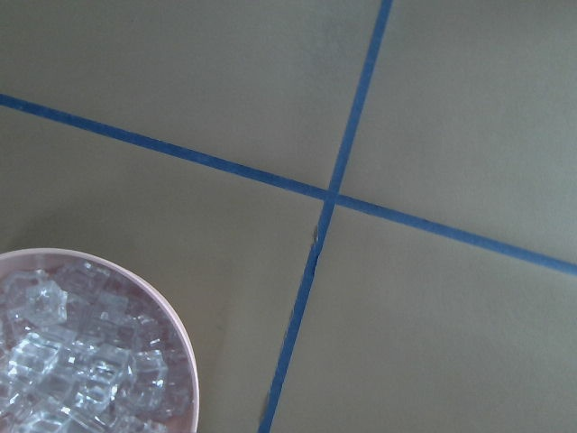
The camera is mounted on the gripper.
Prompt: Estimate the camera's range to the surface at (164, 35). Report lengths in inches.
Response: 15.0

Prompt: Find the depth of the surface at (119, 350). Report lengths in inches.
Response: 12.0

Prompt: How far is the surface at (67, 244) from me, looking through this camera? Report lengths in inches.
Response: 14.5

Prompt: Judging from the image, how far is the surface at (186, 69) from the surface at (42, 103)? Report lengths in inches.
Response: 5.2

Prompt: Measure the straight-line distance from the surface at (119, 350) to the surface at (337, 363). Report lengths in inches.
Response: 7.2

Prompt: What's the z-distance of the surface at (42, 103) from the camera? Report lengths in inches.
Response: 14.8

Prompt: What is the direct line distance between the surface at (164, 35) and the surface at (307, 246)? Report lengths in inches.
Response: 9.2

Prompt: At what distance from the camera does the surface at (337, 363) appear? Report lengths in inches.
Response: 14.6

